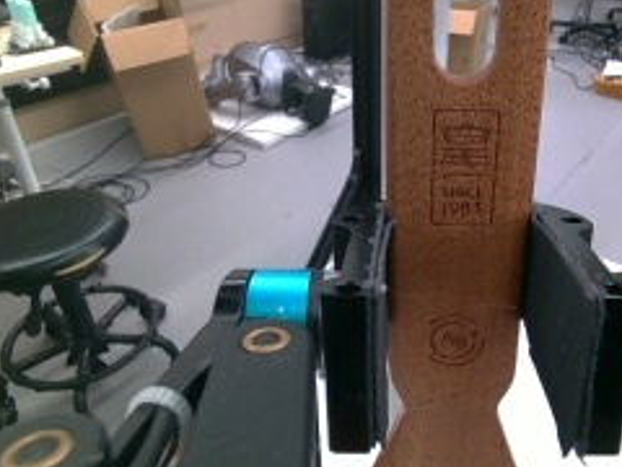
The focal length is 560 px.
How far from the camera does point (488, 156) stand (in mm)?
86

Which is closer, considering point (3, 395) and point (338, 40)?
point (3, 395)

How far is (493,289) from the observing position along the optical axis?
0.088 metres

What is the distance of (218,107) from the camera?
8.644 feet

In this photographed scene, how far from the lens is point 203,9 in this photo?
2.839 metres

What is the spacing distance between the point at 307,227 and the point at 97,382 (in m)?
0.789

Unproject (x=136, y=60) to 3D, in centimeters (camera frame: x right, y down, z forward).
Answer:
(-58.8, -59.1, 203.2)

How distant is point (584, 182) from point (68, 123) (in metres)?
2.186

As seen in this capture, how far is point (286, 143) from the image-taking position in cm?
241.8

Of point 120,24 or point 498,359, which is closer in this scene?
point 498,359

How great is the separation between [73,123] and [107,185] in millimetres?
603

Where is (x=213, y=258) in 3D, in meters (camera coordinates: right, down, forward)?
(-0.288, 0.075, 1.798)

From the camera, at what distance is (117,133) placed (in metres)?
2.584

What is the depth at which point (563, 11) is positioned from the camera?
3.789 metres

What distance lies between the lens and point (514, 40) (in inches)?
3.23

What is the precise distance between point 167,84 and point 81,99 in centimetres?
64.7

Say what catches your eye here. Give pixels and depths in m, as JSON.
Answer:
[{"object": "stamped handle", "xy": [462, 172], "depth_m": 0.086}]

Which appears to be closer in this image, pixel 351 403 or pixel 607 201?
pixel 351 403
